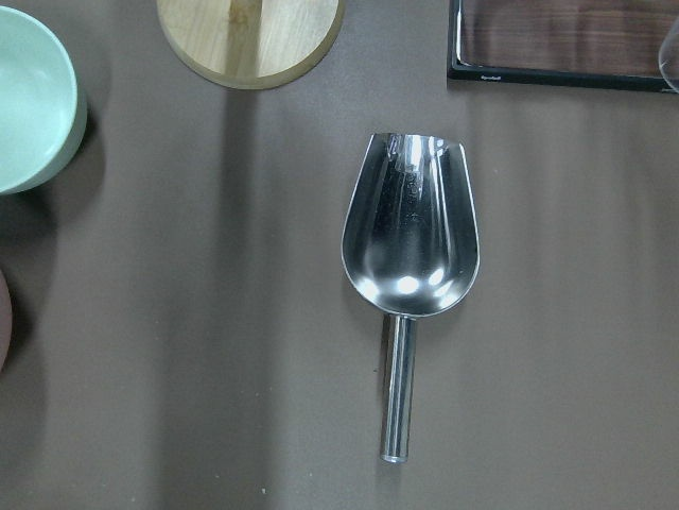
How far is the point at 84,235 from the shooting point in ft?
1.252

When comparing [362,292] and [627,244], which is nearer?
[362,292]

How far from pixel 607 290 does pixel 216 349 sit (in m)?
0.307

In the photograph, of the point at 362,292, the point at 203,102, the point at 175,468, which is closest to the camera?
the point at 362,292

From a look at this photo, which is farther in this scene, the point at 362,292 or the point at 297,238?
the point at 297,238

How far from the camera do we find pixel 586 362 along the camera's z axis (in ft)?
1.243

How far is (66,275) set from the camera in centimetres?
37.9

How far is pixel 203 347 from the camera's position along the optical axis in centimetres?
37.6

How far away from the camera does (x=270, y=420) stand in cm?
37.2

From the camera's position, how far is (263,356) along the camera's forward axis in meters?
0.376

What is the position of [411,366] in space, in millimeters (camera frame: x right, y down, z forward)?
(48, 76, 332)

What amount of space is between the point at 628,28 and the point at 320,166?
0.274 metres

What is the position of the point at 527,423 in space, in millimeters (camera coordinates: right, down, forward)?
(143, 130, 375)

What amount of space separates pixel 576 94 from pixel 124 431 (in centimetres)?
44.2

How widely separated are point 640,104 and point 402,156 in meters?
0.203

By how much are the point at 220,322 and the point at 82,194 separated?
148 millimetres

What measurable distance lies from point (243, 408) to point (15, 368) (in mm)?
177

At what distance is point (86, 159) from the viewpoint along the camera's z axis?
1.268ft

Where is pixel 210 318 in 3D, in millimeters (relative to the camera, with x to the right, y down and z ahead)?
(-100, 50, 378)

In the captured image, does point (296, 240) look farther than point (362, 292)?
Yes

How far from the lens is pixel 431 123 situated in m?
0.393

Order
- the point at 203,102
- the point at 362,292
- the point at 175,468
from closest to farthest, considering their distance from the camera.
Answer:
the point at 362,292, the point at 175,468, the point at 203,102

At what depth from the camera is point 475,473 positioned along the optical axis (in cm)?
37.1
